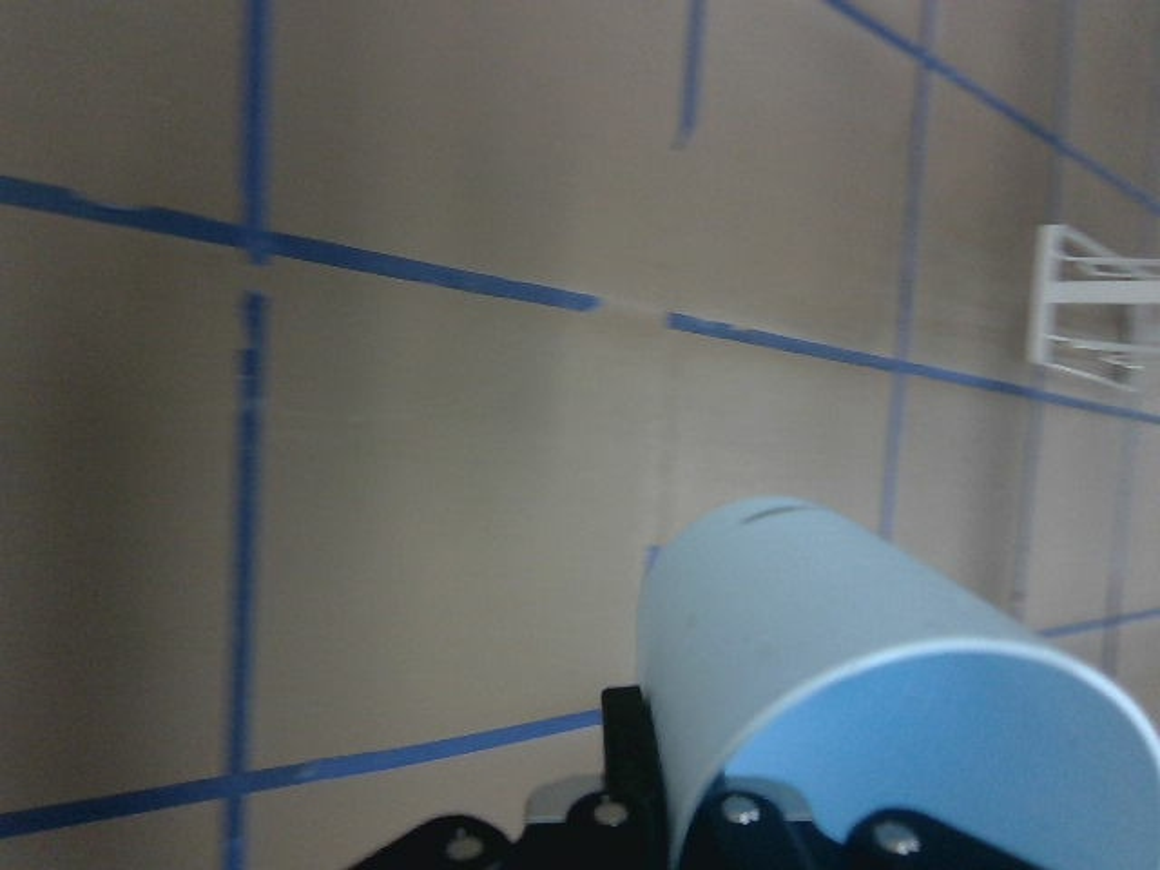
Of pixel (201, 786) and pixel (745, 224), pixel (745, 224) is higher.
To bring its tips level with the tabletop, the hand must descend 28cm.
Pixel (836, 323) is 8cm above the tabletop.
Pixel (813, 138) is 6cm above the tabletop.
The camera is 38cm above the tabletop.
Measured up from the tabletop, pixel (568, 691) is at 2cm.
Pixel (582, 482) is 2cm above the tabletop.
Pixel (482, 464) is 0cm above the tabletop.
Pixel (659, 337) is 3cm above the tabletop.
